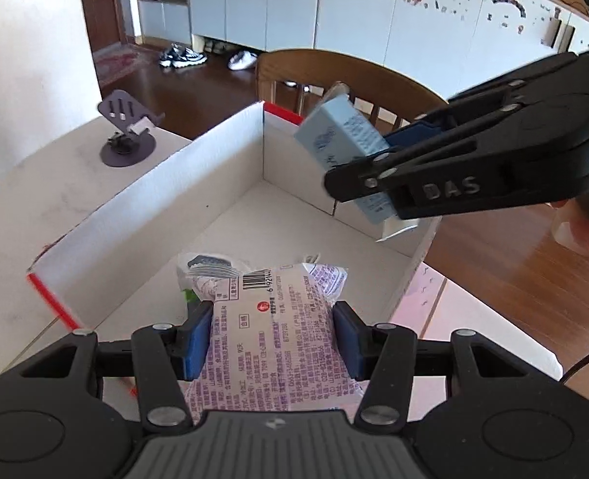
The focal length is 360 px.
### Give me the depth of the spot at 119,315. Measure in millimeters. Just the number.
298

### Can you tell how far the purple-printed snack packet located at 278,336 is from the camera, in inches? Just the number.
5.0

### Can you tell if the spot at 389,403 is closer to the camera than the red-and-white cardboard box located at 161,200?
Yes.

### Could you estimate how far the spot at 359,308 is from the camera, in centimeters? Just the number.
32.9

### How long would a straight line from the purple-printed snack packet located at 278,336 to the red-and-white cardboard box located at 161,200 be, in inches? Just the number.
8.2

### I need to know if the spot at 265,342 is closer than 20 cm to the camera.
Yes.

